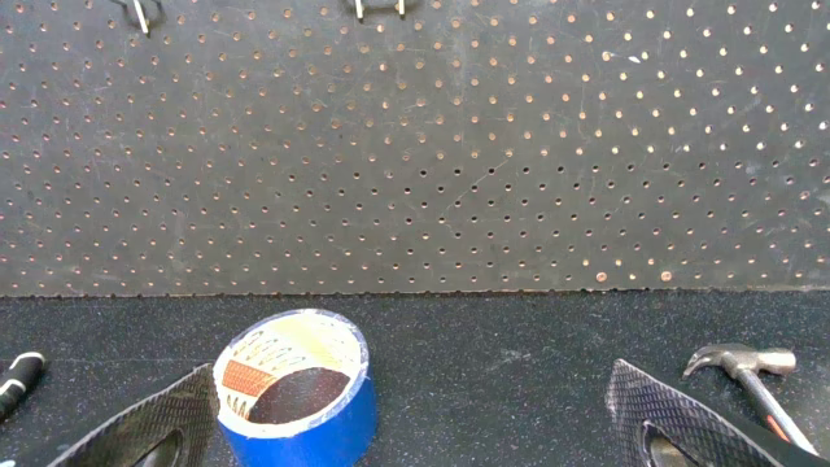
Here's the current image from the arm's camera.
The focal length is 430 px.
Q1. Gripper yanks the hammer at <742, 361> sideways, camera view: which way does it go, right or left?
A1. Left

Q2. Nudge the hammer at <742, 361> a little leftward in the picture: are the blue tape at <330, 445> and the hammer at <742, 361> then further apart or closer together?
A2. Closer together

